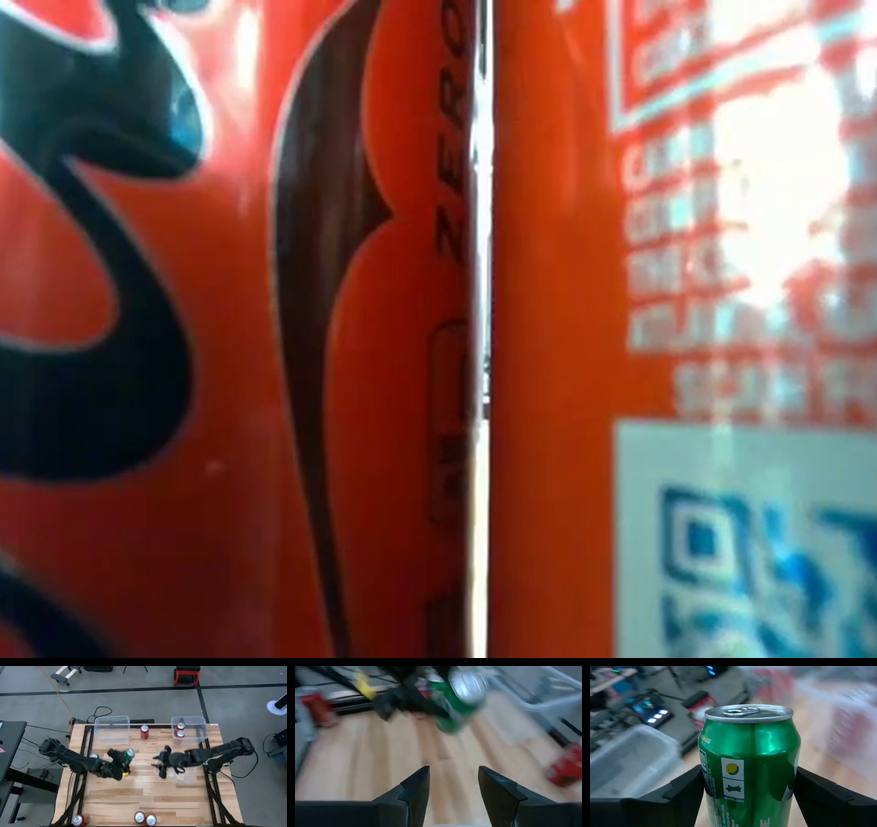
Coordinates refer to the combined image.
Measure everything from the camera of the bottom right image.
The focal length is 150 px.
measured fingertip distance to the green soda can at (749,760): 1.7in
